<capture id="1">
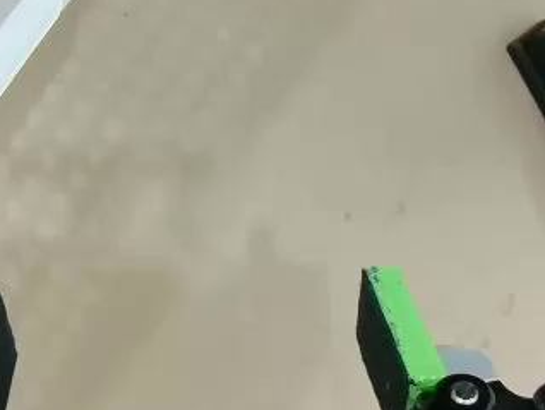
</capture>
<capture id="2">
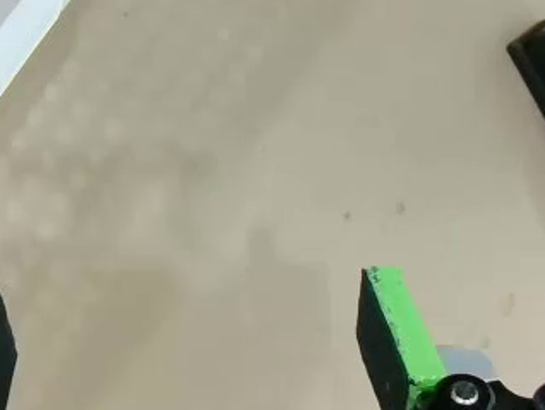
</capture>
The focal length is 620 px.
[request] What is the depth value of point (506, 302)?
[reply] 0.295 m.
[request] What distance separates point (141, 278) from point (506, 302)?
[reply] 0.177 m.
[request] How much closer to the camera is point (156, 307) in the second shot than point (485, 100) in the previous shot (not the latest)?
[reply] 0.045 m.
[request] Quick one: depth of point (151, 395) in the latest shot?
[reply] 0.247 m.
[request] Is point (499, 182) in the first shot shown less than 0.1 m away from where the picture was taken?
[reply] No.
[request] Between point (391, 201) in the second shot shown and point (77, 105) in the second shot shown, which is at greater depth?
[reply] Point (391, 201) in the second shot shown.
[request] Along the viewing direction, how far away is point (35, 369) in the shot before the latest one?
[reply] 0.234 m.
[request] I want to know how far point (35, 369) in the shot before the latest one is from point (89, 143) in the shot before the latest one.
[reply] 0.095 m.
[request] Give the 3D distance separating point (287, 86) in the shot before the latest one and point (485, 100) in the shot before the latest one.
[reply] 0.103 m.
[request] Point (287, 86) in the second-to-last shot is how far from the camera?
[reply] 0.263 m.
